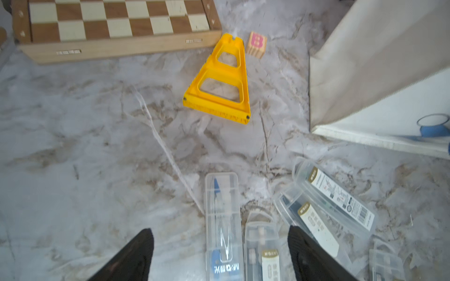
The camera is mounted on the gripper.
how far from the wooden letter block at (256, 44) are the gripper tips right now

27.3 centimeters

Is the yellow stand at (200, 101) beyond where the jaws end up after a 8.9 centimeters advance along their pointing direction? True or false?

True

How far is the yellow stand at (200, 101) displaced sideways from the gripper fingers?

3.0 centimeters to the left

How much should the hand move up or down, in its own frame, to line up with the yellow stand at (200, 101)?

4.2 centimeters up

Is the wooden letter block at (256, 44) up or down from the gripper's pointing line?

Up

